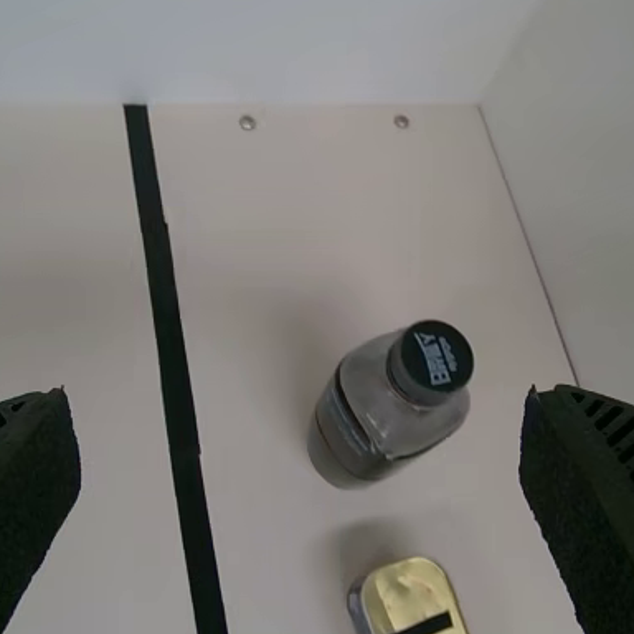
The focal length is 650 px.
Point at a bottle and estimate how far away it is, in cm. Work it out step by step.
Position in the image: (388, 408)
Endpoints: (359, 345), (420, 455)
Size in the image = √((420 - 359)² + (455 - 345)²) = 126 px
Real size ≈ 6.6 cm
Distance from the camera = focal length · real size / size in the image = 650 · 6.6 / 126 = 34.0 cm
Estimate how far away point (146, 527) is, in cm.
40.3
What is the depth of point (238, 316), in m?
0.472
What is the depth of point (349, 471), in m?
0.393
